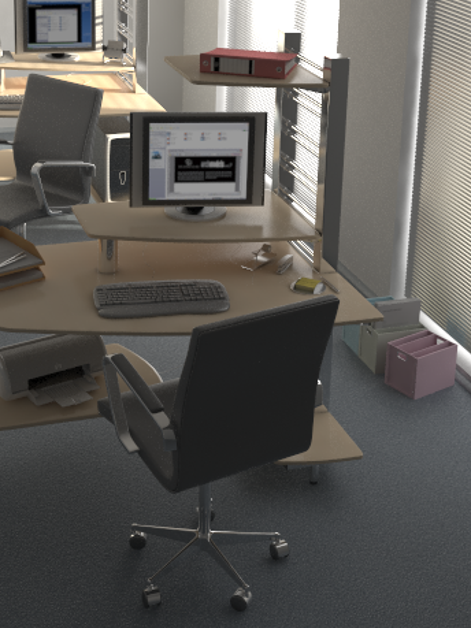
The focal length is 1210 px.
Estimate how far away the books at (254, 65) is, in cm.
456.4
